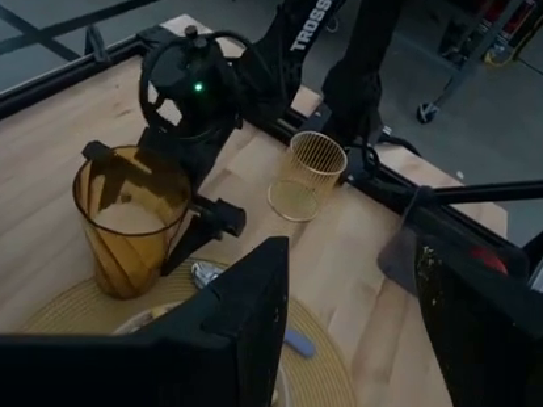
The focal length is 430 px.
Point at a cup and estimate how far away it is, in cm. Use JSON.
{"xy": [130, 185], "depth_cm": 40.5}
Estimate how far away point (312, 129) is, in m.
0.719
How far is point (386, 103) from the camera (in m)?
2.614
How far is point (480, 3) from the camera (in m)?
3.154
